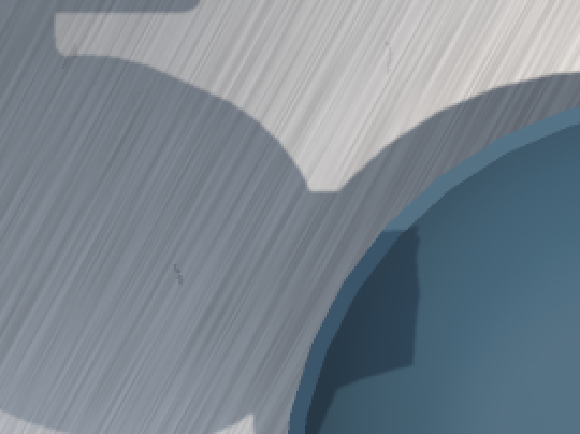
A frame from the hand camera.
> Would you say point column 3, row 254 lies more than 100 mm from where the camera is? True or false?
true
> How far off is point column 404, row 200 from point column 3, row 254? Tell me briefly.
Roughly 87 mm.
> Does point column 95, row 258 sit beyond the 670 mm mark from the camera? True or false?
false
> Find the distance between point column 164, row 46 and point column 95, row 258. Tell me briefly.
Around 48 mm, point to point.
